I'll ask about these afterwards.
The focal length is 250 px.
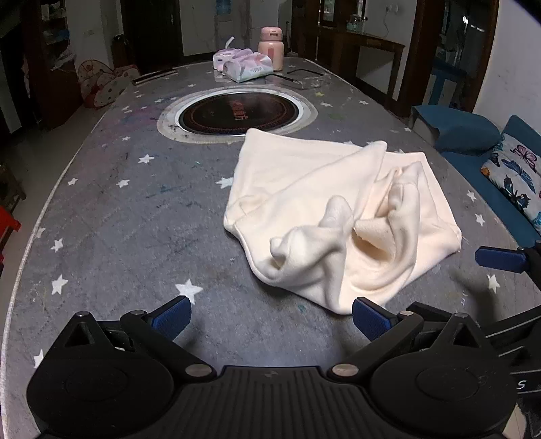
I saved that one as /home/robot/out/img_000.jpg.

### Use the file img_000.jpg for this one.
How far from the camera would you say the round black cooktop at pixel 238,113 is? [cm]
44.1 cm

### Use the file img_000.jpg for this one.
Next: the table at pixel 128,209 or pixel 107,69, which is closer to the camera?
the table at pixel 128,209

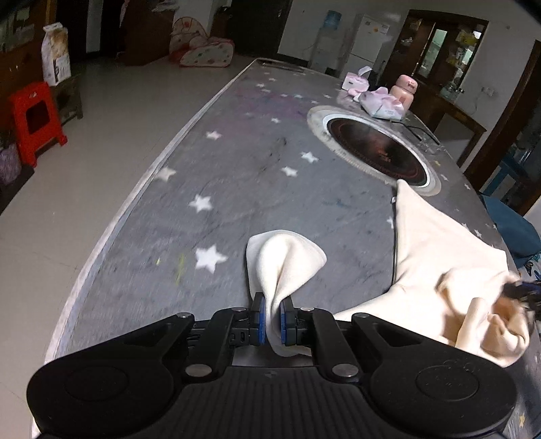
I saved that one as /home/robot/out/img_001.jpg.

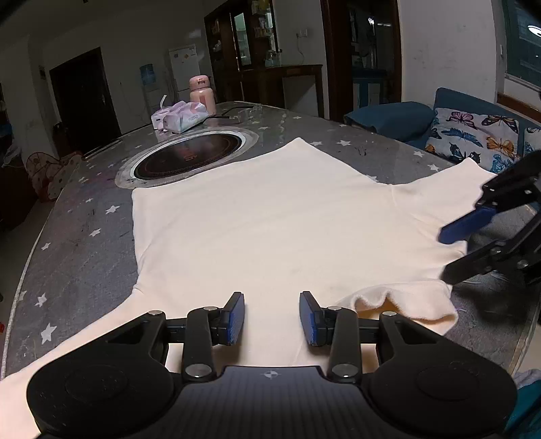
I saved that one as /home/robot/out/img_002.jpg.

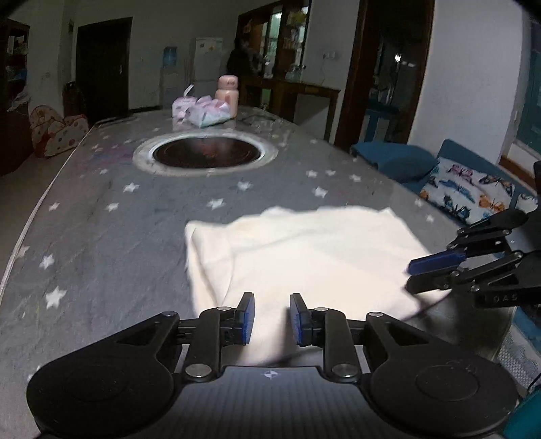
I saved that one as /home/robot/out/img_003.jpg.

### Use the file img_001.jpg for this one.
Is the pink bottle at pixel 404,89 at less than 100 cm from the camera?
yes

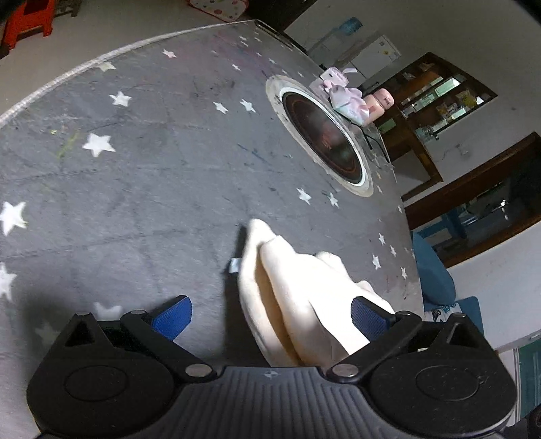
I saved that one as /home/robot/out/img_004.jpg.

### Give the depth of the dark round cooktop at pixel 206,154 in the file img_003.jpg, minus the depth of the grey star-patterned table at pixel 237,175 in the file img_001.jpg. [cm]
20.8 cm

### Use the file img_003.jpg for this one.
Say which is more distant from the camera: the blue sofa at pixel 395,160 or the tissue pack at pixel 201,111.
the blue sofa

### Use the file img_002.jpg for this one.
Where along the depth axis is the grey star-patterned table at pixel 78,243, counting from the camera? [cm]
27.4 cm

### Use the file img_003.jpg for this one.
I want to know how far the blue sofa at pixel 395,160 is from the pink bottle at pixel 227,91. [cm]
95.8 cm

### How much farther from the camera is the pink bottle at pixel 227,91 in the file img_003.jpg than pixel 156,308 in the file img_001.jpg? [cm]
55.2 cm

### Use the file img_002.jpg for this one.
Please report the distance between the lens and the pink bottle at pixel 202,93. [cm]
69.0 cm

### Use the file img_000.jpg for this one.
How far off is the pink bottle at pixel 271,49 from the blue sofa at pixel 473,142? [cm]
115.2 cm

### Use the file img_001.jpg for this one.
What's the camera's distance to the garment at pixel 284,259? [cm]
17.1 cm

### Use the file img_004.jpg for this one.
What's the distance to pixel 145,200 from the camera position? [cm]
16.5 cm

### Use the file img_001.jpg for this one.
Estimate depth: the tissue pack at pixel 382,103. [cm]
56.5 cm

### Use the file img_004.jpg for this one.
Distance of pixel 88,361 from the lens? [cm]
5.0 cm

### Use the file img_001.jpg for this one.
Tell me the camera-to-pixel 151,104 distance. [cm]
172.4 cm

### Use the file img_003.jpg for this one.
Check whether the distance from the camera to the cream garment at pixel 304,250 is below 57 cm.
yes

